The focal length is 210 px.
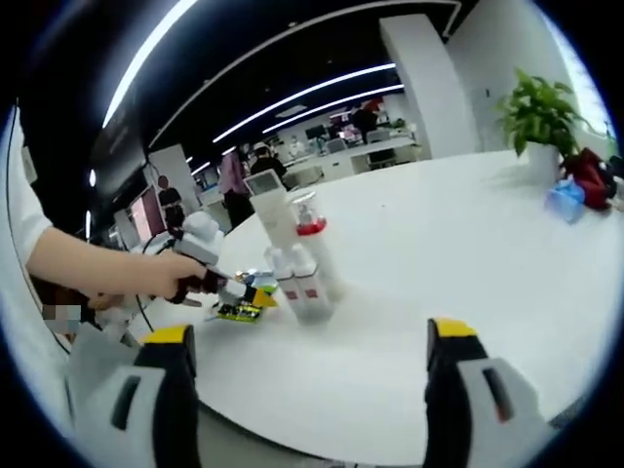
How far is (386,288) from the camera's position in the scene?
11.38 inches

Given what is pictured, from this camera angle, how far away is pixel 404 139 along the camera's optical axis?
250.1 cm

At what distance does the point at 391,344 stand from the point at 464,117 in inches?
117.33

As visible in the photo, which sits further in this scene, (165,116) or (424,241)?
(165,116)

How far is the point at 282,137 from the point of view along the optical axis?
5.005 m

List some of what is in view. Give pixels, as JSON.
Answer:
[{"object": "potted plant", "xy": [537, 112]}, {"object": "blue pouch", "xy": [565, 200]}]

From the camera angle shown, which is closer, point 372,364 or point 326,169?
point 372,364

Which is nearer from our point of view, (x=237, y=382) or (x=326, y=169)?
(x=237, y=382)

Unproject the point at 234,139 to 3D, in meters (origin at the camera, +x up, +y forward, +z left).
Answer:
(2.444, 4.706, 1.987)

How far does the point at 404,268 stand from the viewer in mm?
312

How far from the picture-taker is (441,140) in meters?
2.045

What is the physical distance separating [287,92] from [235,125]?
1.519 meters

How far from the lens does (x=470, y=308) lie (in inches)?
7.31

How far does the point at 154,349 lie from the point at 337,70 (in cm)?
478.3

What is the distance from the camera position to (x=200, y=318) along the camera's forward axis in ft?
1.223

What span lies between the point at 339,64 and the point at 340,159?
100.32 inches

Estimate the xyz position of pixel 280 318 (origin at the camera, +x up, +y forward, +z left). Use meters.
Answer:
(-0.139, 0.309, 0.049)

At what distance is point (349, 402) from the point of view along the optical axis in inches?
5.99
